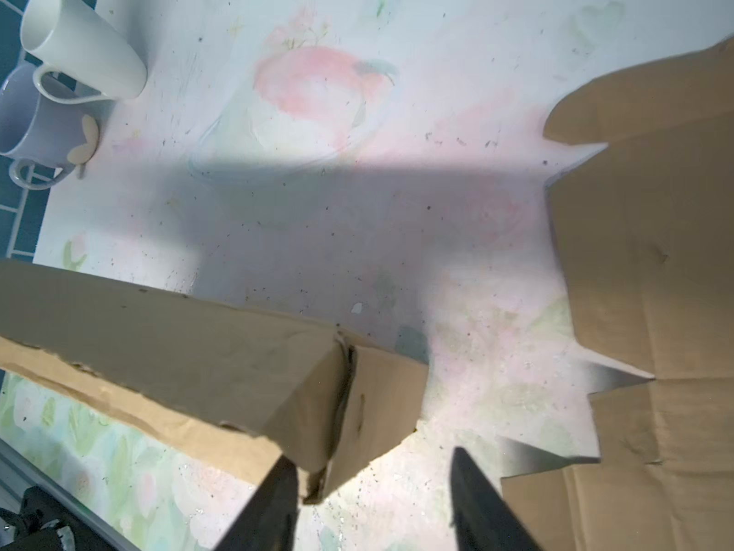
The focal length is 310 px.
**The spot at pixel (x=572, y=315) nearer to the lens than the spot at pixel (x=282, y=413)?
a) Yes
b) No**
b)

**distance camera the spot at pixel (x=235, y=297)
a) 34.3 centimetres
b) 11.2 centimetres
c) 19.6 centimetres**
a)

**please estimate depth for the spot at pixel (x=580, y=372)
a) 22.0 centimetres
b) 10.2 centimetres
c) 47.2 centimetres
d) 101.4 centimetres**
a)

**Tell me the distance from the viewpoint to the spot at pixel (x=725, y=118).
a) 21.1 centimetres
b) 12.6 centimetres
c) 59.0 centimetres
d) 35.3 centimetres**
a)

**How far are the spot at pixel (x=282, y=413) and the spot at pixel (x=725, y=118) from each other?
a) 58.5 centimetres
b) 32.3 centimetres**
b)

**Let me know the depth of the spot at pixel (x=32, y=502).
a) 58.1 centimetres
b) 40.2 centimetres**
b)

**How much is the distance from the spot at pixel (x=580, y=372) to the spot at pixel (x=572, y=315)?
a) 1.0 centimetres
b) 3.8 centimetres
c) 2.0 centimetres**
b)

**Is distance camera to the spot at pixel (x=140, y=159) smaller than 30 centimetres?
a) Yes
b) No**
b)

